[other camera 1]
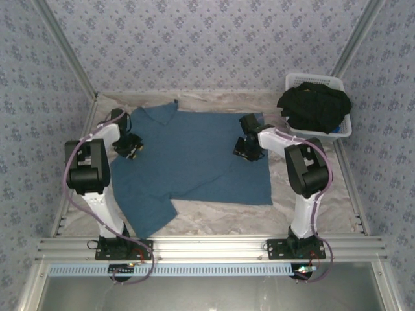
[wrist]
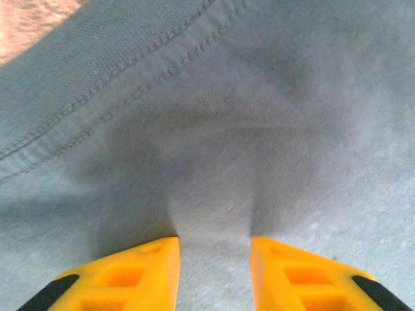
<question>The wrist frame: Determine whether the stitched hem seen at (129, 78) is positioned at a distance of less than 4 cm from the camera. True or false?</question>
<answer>False.</answer>
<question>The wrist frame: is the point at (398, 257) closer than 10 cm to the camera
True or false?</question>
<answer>False.</answer>
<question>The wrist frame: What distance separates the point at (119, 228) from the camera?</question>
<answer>About 8.8 cm.</answer>
